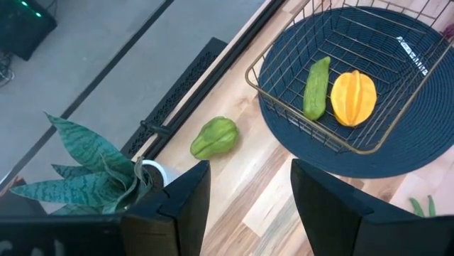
Query: If the wrist camera were rolled a half turn about its viewing axis before the shot, which side of the spiky potted plant @ x=92, y=160 would the pale green fruit @ x=213, y=137 appear on, right or left?
Result: left
Query: To move the spiky potted plant @ x=92, y=160 toward the frame edge it is already nearest, should the wrist yaw right or left?
Result: right
